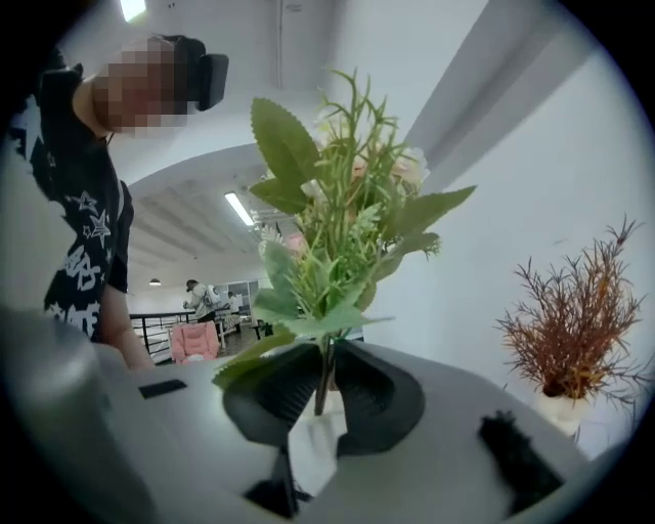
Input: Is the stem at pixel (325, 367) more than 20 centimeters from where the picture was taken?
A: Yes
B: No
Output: B: No
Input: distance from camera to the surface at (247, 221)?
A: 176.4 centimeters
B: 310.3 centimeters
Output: B: 310.3 centimeters
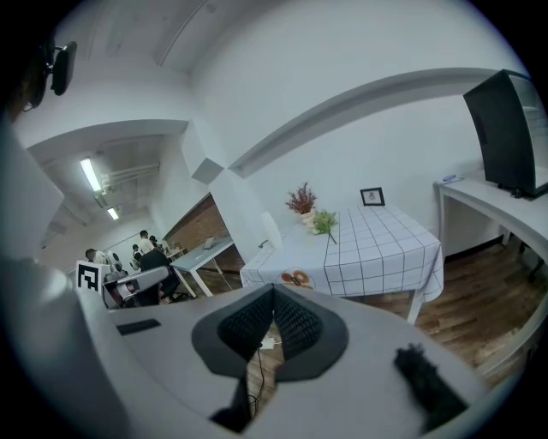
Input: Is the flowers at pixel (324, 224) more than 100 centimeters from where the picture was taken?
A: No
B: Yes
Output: A: No
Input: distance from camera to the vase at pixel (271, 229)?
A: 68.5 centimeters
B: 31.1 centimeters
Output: A: 68.5 centimeters
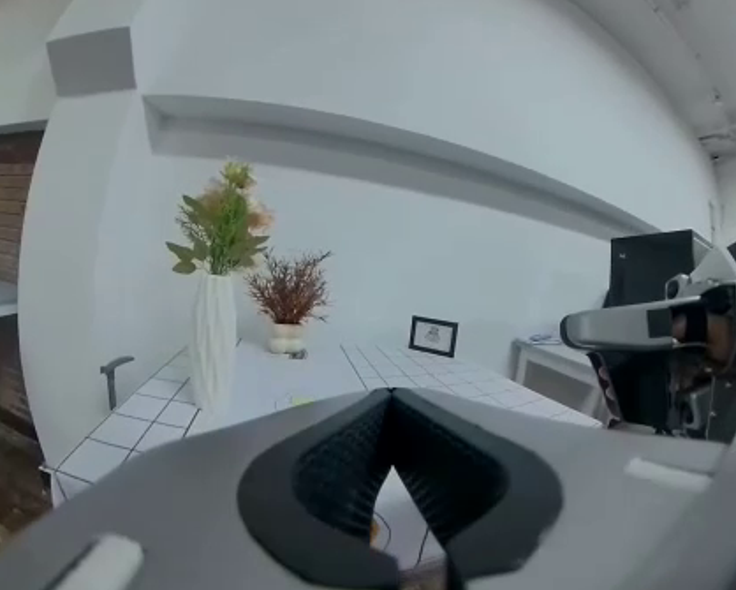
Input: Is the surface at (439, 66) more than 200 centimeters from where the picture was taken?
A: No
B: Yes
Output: A: No
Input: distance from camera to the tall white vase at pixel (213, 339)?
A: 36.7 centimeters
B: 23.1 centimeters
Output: A: 36.7 centimeters
